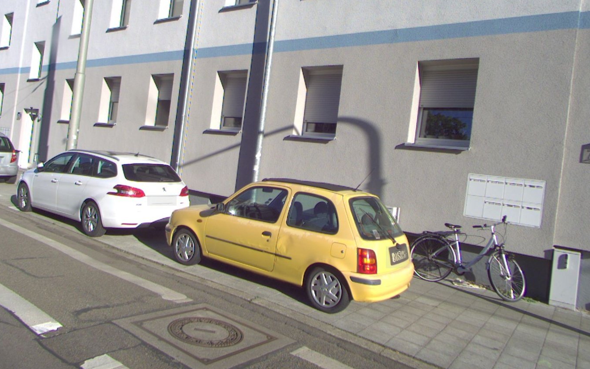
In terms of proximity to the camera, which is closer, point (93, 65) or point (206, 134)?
point (206, 134)

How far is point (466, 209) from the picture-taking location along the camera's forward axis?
7580 millimetres

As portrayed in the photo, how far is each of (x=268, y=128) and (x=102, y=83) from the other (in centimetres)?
718

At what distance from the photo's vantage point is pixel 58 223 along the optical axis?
8174mm

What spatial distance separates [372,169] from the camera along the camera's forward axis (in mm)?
8460

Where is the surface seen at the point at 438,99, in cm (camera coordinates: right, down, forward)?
(263, -151, 825)

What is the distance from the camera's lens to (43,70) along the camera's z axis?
1607 centimetres

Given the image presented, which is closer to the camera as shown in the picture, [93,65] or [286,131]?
[286,131]

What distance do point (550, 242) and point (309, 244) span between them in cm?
406

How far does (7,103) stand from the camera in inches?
696

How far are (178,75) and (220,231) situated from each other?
23.0 feet

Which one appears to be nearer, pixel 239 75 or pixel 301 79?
pixel 301 79

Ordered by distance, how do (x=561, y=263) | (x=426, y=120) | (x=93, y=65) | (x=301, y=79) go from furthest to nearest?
(x=93, y=65) > (x=301, y=79) > (x=426, y=120) > (x=561, y=263)

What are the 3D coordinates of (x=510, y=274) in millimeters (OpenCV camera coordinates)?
(3130, 1260, 6758)

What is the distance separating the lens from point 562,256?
22.4 ft

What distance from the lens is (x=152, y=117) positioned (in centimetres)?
1244

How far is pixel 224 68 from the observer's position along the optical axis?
10.7 meters

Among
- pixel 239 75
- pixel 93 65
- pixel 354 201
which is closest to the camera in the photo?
pixel 354 201

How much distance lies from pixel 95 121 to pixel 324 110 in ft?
27.7

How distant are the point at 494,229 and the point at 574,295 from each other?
1.30 meters

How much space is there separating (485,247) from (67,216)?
7373 millimetres

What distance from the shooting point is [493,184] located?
24.2ft

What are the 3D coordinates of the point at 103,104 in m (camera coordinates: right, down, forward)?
(-6.37, -2.56, 13.71)
